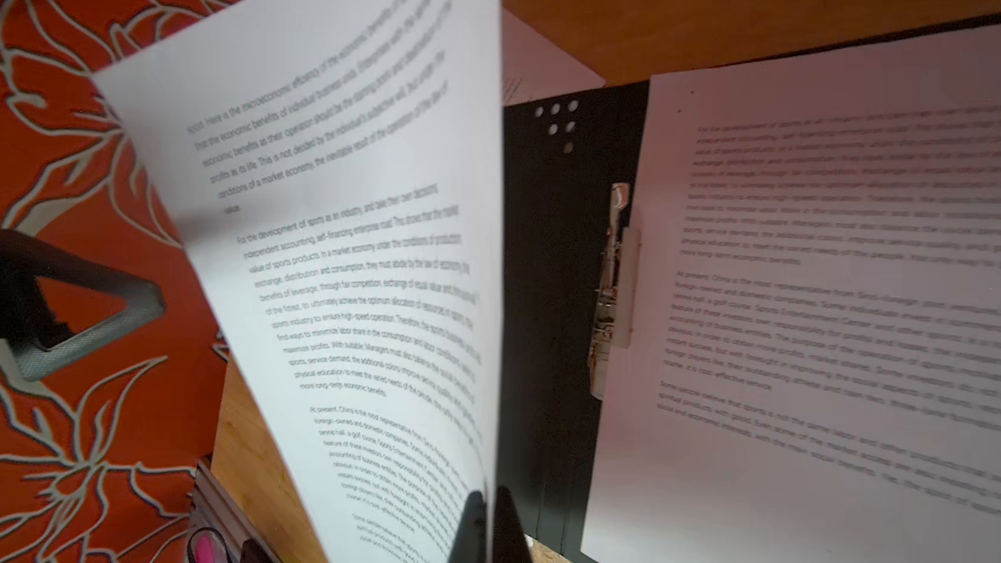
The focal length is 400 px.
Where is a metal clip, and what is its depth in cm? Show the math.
Position in the image: (619, 257)
Edges: (602, 398), (629, 187)
Apparent size = √((629 − 602)² + (398 − 187)²) = 213 px
Real size ≈ 13.4 cm
Distance = focal length × real size ÷ apparent size = 400 × 13.4 ÷ 213 = 25.2 cm
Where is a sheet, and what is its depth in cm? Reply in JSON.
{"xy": [833, 487], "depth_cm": 19.5}
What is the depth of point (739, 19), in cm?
23.9
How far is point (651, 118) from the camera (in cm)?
26.3
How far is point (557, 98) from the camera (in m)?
0.309
